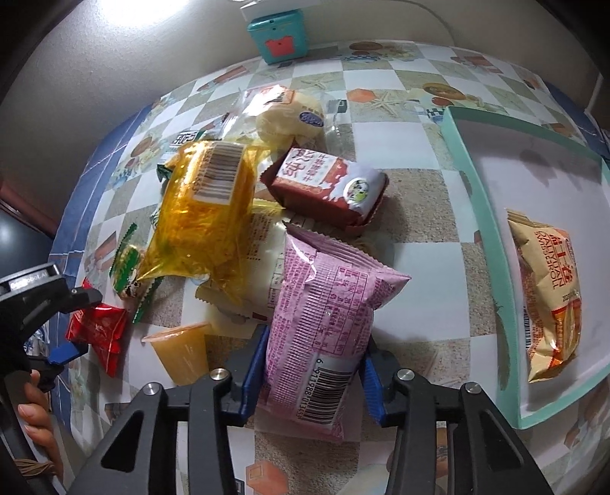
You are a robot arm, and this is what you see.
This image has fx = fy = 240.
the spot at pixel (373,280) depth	0.089 m
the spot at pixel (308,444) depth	0.114 m
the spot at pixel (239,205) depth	0.125 m
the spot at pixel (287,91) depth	0.147 m
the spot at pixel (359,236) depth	0.148 m
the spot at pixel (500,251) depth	0.097 m
